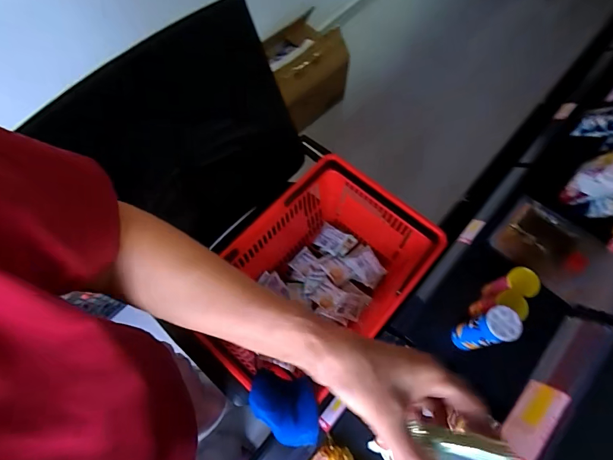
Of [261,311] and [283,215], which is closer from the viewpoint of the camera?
[261,311]

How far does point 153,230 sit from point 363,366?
0.217 metres

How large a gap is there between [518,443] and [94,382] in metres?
0.382

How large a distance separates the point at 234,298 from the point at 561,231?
0.958 meters

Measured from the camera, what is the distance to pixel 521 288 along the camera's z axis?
833mm

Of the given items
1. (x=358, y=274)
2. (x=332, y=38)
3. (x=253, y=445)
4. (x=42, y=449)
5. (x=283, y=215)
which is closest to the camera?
(x=42, y=449)

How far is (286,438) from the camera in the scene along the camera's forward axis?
628 millimetres

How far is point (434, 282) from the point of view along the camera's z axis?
1.036 metres

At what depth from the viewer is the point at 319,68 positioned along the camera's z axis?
1.454 metres

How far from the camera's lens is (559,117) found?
48.10 inches

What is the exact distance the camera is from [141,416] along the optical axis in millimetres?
320

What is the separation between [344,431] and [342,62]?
4.281 feet

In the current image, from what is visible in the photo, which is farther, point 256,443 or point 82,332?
point 256,443

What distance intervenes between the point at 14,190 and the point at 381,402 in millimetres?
267

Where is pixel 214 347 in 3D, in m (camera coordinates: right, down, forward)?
(-0.163, 0.210, 0.654)

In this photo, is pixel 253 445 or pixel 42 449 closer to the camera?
pixel 42 449

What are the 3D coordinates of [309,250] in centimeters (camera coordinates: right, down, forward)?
(0.7, 5.4, 97.8)

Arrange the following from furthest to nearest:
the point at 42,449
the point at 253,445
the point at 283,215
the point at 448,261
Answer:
the point at 253,445, the point at 448,261, the point at 283,215, the point at 42,449

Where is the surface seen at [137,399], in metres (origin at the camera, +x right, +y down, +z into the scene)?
(-0.144, 0.145, 0.314)

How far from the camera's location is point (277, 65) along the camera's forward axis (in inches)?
56.32

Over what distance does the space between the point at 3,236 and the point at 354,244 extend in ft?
2.720

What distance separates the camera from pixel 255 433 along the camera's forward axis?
1.229 metres

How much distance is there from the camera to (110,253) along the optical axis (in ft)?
0.987
